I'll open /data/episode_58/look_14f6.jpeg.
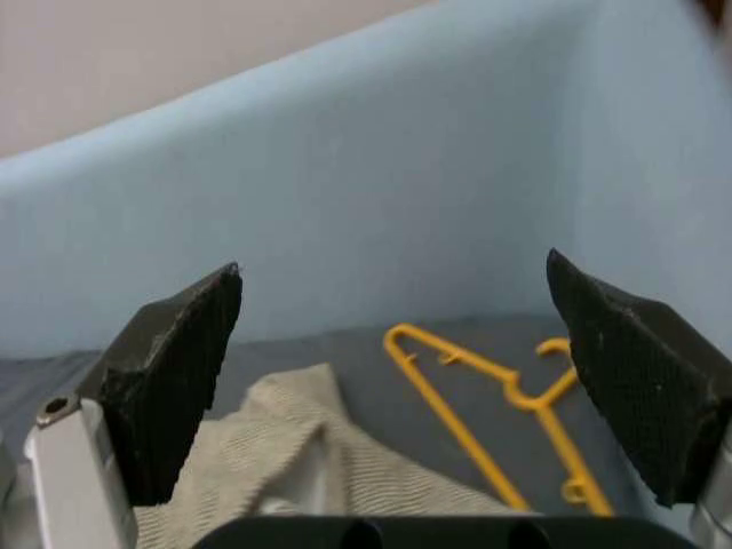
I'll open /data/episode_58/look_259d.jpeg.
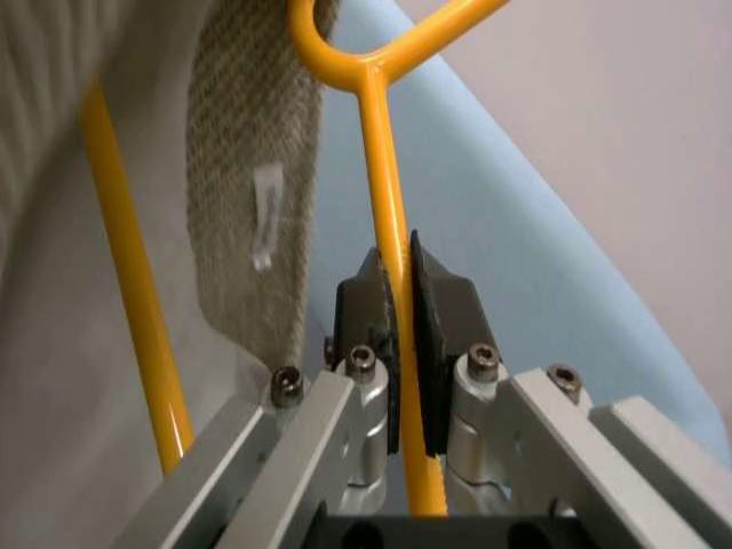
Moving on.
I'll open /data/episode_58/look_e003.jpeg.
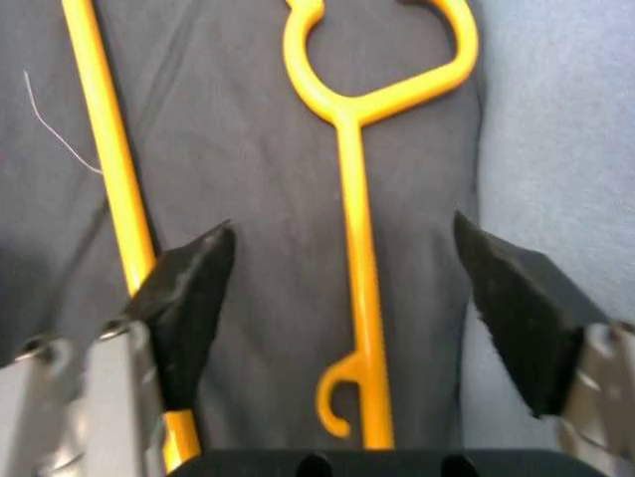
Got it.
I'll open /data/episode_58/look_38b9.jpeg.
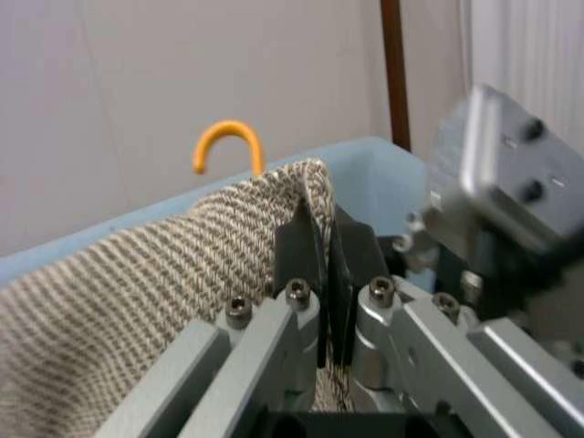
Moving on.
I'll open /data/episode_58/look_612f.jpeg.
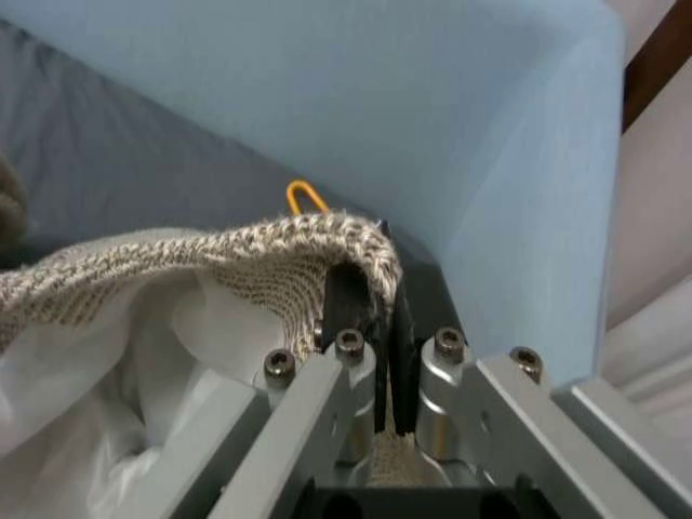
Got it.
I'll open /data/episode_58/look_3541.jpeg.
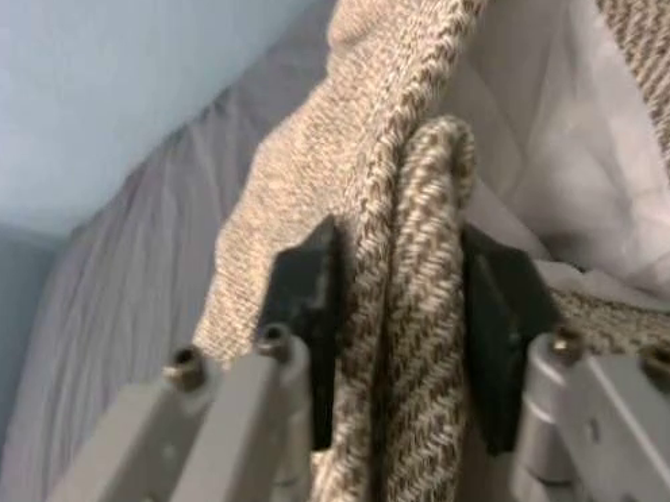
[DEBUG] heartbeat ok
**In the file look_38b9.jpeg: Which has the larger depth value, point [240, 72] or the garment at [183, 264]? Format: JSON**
{"answer": "point [240, 72]"}

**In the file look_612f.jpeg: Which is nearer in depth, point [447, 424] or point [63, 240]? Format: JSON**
{"answer": "point [447, 424]"}

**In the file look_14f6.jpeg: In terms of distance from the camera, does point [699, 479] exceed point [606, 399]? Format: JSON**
{"answer": false}

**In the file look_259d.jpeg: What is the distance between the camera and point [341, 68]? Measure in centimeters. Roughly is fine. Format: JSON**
{"answer_cm": 13}

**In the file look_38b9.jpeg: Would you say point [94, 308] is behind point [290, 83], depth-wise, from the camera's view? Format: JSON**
{"answer": false}

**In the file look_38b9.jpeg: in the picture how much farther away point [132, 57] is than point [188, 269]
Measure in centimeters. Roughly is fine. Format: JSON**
{"answer_cm": 46}

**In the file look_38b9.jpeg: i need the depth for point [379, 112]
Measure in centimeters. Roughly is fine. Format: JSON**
{"answer_cm": 89}

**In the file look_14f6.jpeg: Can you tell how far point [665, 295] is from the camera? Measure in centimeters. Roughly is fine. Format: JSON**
{"answer_cm": 30}

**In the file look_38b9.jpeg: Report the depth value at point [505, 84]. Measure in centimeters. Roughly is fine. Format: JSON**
{"answer_cm": 94}

